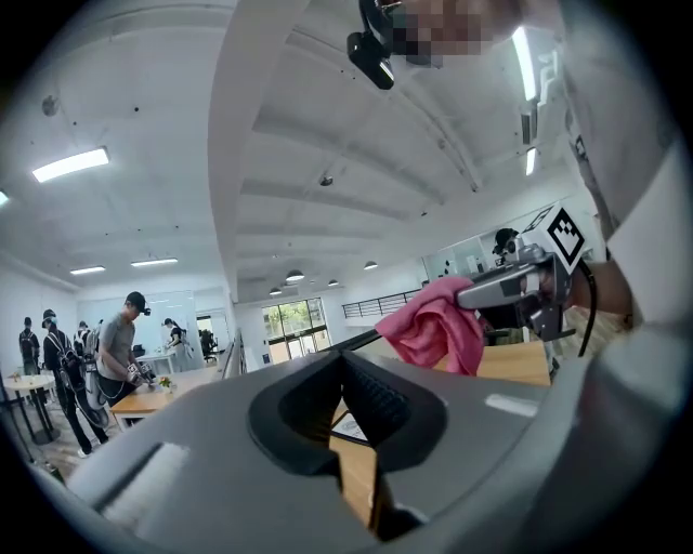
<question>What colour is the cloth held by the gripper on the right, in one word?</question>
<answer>Pink</answer>
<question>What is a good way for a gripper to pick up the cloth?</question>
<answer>Pinch a fold of it</answer>
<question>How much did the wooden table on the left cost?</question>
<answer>The photo can't tell us what the table cost.</answer>
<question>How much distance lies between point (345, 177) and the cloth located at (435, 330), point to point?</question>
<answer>I get 368 cm.</answer>
